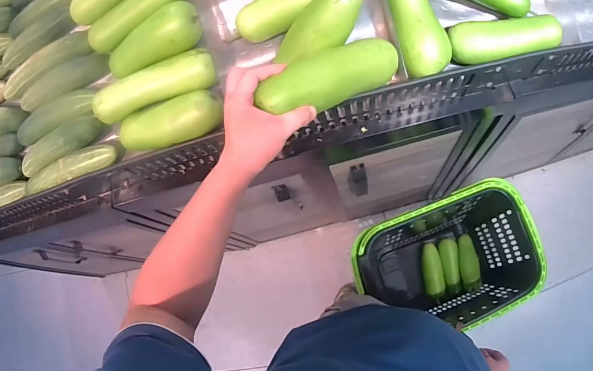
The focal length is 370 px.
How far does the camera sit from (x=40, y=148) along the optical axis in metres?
0.60

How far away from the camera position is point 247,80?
1.320ft

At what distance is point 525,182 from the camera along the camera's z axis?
1.35 meters

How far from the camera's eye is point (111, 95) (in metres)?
0.55

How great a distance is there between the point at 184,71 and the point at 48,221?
561mm

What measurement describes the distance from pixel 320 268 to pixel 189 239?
1.15 meters

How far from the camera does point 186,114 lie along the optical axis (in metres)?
0.53

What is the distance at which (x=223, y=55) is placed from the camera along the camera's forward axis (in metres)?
0.59

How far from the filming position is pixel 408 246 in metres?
1.35

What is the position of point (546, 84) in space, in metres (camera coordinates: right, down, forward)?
(0.495, -0.199, 0.595)

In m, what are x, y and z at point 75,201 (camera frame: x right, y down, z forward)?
(-0.483, 0.038, 0.702)

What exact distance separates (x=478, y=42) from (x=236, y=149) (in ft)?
1.33

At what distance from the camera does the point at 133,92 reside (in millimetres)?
542

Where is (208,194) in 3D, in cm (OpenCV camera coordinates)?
(-9.8, 1.1, 40.4)

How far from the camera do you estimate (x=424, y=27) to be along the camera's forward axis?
491 mm
